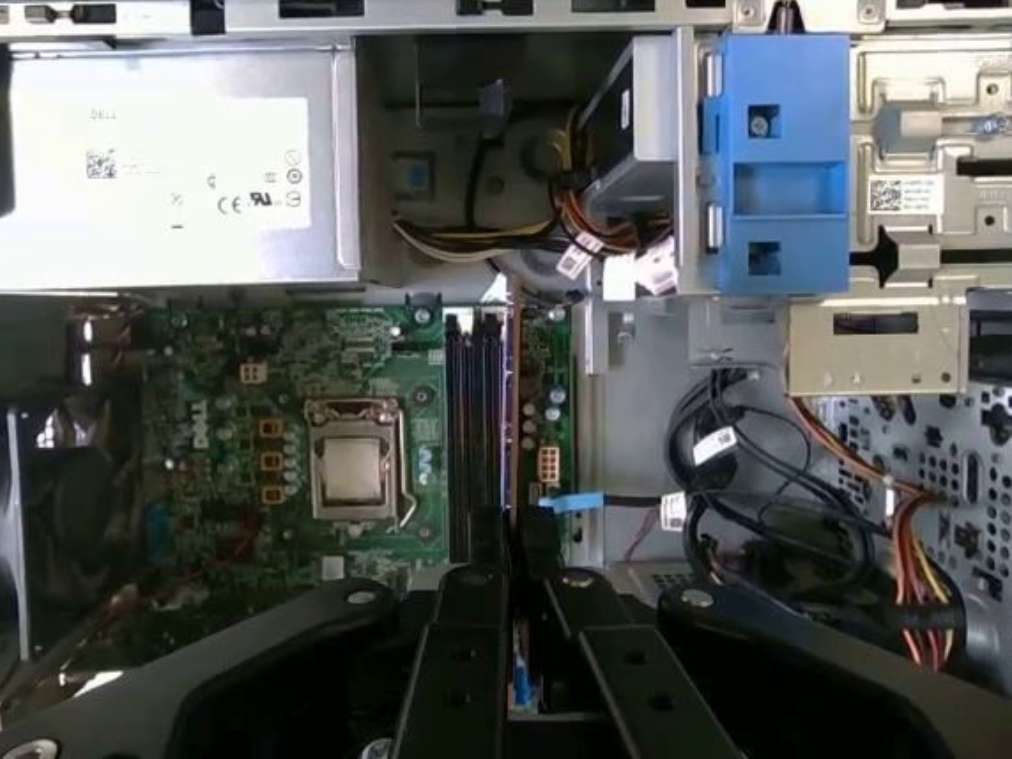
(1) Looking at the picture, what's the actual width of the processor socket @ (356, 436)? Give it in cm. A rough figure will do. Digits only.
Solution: 5
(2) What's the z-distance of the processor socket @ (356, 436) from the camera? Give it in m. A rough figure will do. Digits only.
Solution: 0.38
